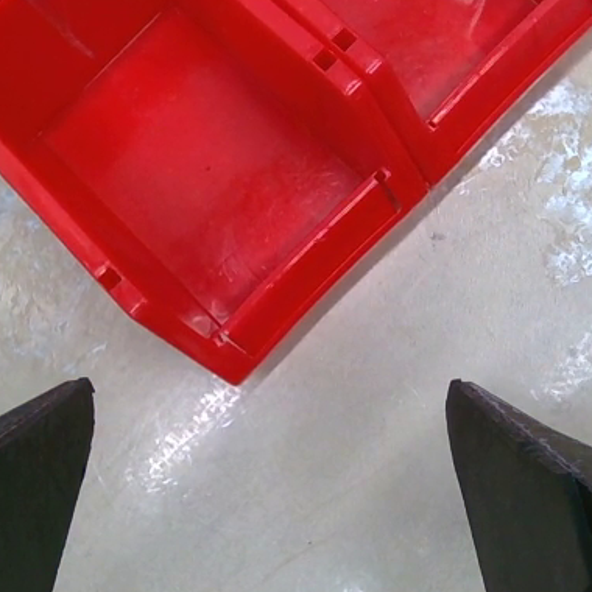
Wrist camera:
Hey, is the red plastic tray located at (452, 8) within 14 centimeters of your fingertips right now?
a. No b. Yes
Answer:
a
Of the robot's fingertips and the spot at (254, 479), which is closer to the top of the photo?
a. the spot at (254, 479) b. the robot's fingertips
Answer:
b
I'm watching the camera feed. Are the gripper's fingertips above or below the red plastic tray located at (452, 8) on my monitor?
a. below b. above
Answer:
a
